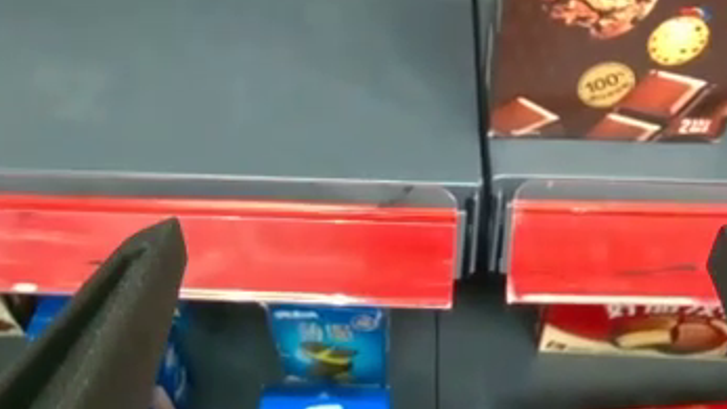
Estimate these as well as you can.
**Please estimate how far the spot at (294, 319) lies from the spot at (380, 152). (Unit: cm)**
34.3

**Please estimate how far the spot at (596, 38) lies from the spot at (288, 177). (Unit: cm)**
12.7

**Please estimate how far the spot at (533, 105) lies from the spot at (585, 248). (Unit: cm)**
6.2

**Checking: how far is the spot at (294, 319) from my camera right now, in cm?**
59.9

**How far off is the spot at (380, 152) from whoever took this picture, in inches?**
11.2

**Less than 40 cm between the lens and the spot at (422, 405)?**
No.

